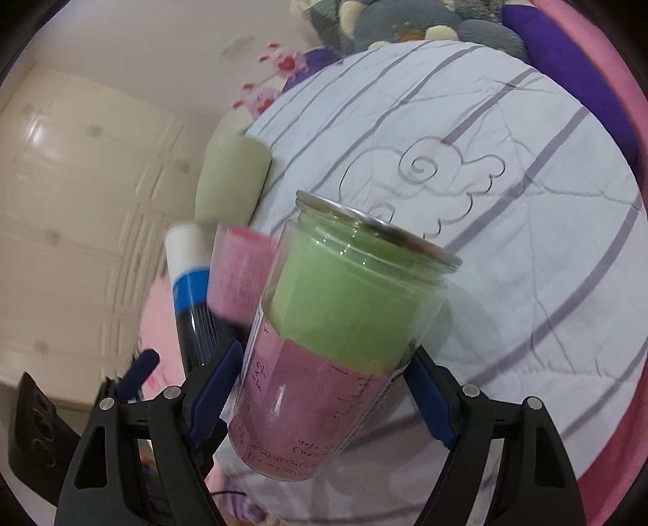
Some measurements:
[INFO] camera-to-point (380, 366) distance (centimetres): 8.6
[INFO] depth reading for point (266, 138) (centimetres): 30.7
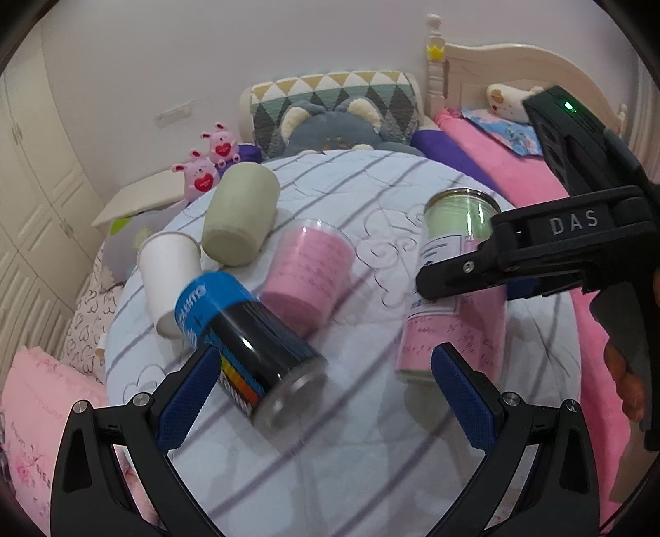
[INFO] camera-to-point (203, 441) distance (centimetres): 14.6
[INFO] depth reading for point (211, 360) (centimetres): 9.8
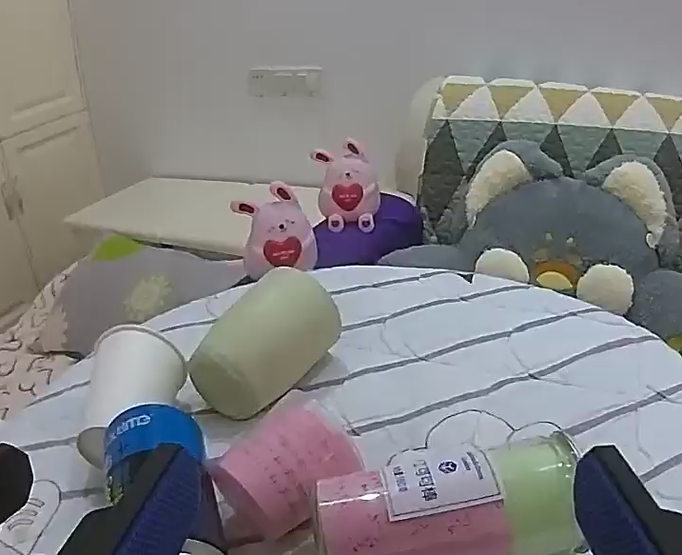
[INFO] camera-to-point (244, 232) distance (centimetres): 137.7
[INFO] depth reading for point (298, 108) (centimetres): 152.8
